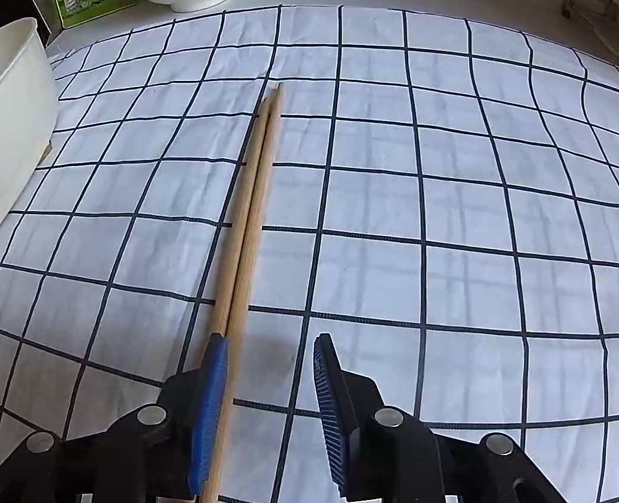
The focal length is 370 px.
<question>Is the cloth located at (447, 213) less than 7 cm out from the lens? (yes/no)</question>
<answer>No.</answer>
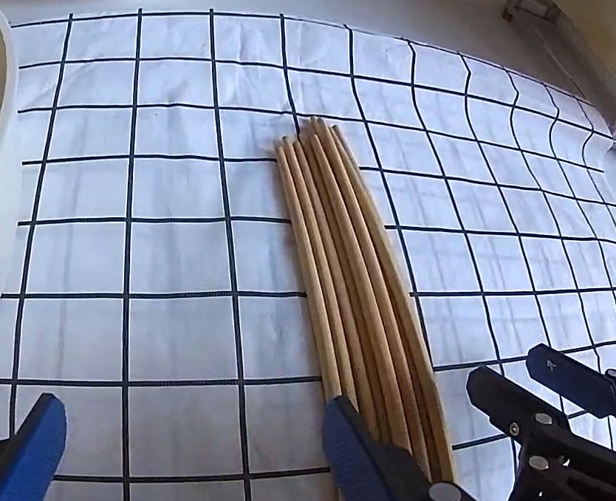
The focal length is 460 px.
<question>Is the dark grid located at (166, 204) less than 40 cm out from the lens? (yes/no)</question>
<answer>Yes.</answer>
